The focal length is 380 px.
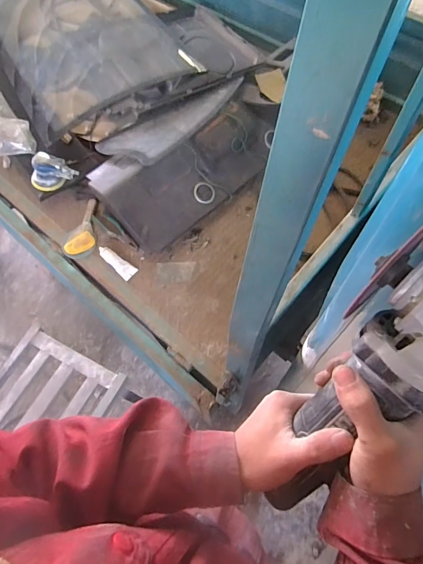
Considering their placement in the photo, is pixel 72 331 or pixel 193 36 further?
pixel 72 331

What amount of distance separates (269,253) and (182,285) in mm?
849

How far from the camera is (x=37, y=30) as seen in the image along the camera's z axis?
1.836 meters

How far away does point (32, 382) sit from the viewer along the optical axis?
1.170 m

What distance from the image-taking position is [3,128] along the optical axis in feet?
4.699

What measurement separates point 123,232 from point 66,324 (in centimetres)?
92.2

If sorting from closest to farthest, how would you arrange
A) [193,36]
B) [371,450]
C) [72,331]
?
[371,450]
[193,36]
[72,331]

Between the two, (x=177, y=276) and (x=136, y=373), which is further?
(x=136, y=373)

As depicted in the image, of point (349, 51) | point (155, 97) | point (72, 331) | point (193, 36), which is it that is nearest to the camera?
point (349, 51)

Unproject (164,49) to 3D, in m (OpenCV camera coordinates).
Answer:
(-0.199, -0.977, 1.561)

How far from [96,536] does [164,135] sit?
1.232m

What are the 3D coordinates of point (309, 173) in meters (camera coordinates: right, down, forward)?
(0.075, -0.083, 0.287)

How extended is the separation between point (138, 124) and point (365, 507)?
1.367 m

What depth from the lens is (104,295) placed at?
1.216 m

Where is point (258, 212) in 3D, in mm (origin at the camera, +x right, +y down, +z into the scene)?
(45, -66, 356)

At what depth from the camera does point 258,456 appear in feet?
1.092

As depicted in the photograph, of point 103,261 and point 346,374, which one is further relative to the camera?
point 103,261

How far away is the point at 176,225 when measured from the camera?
1.270m

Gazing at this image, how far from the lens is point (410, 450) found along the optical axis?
0.899 ft

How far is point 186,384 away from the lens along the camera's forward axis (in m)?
1.106

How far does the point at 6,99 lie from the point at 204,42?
87.5 cm

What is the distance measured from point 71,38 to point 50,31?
0.311 metres

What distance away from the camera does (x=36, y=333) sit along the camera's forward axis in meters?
1.207
